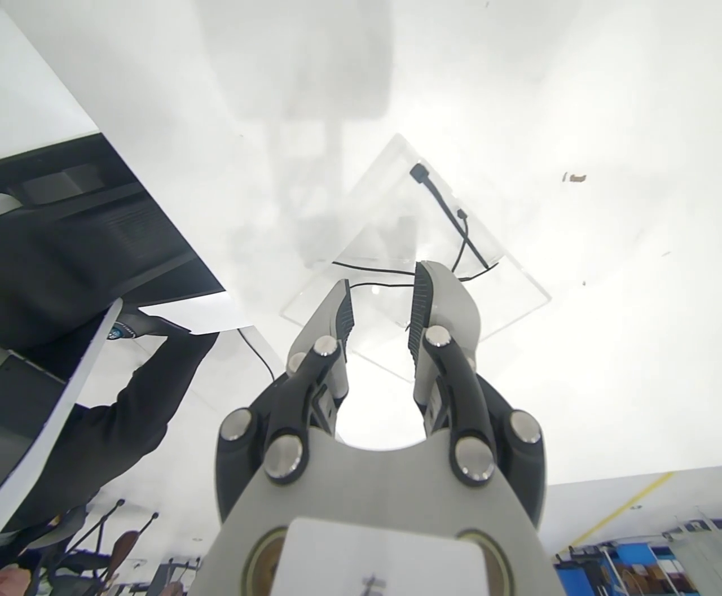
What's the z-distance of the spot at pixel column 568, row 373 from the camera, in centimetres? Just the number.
22.9
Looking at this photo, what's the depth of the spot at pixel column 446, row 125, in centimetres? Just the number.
11.3
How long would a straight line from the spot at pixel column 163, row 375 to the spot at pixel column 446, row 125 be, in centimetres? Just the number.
94.2
